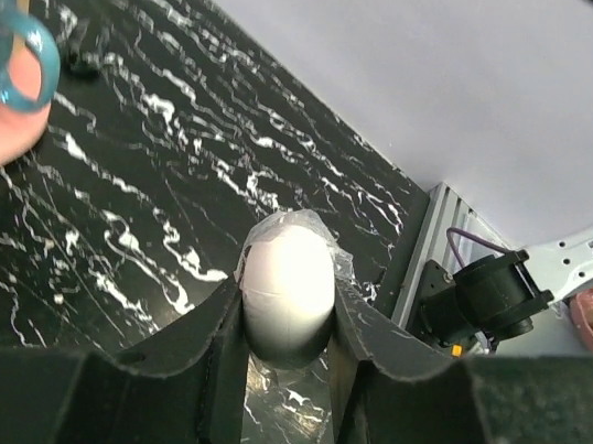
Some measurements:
- Range to the charging case at (288,285) (centimetres)?
- 11 centimetres
- Range to the spot at pixel (428,162) (centimetres)?
- 78 centimetres
- Range to the spot at pixel (423,103) (centimetres)?
- 72 centimetres
- Range to the spot at pixel (14,152) (centimetres)?
- 36 centimetres
